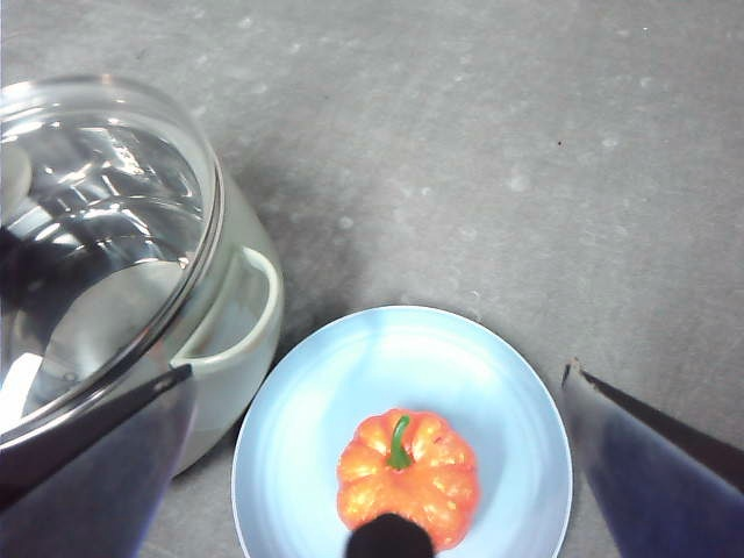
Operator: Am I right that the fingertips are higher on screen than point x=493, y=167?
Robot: no
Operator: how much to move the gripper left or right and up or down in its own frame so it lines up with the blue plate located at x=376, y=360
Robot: left by 3 mm; down by 114 mm
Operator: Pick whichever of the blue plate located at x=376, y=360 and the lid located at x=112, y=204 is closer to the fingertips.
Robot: the blue plate
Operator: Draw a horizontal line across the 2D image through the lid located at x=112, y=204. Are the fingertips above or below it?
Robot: below
